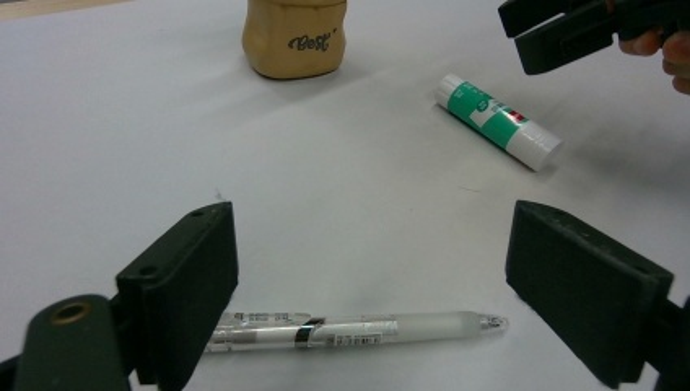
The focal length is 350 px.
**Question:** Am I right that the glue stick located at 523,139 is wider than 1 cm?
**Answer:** Yes

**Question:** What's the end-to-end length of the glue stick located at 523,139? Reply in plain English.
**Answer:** It comes to about 9.7 cm.

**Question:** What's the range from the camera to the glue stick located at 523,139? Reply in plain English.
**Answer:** The glue stick located at 523,139 sits about 23.8 cm away.

